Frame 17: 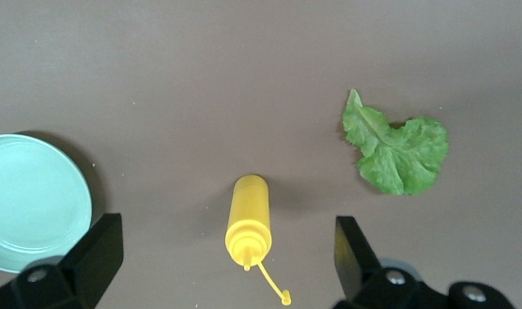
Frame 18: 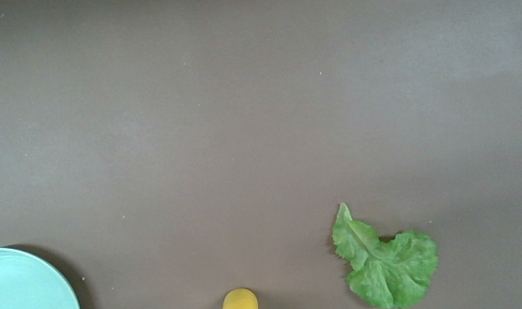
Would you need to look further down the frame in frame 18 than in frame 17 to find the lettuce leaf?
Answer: Yes.
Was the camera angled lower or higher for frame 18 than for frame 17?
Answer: Higher.
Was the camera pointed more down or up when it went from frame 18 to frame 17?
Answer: Down.
